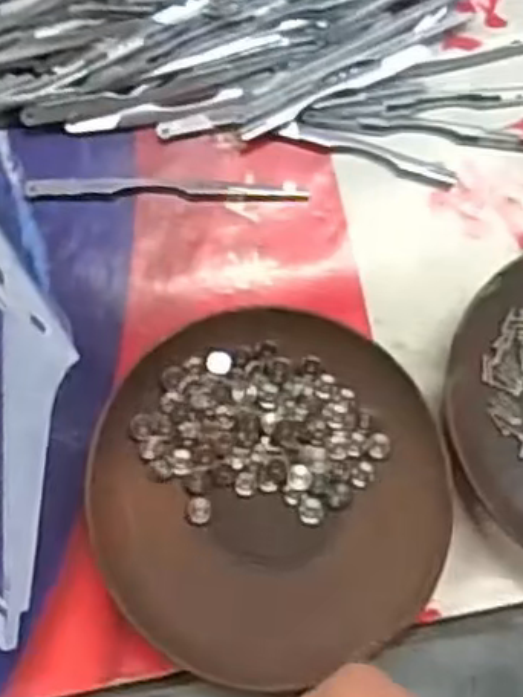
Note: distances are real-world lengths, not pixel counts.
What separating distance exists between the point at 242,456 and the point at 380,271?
0.085 m

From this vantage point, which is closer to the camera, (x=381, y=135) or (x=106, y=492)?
(x=106, y=492)

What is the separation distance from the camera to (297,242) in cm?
34.9

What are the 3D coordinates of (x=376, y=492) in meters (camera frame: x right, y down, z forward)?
(0.038, 0.047, 0.324)

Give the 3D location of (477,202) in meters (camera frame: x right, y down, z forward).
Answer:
(0.081, -0.055, 0.356)

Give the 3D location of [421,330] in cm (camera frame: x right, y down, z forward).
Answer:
(5.7, -0.7, 34.4)

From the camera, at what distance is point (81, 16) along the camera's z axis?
0.347m

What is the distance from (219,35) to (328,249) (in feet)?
0.300

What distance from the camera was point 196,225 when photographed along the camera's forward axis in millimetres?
346

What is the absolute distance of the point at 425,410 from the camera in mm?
326

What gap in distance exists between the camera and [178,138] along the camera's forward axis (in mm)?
351

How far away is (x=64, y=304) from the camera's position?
33.7cm

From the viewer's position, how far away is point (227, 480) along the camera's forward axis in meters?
0.323

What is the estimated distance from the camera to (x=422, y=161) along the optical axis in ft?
1.169

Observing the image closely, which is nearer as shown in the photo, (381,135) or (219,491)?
(219,491)

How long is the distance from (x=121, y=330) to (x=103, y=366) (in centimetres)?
1.4

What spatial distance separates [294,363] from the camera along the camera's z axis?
1.080ft

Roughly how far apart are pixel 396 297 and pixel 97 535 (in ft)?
0.436

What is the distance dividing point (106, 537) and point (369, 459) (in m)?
0.089

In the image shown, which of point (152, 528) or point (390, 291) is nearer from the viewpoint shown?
point (152, 528)

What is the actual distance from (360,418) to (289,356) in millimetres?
31
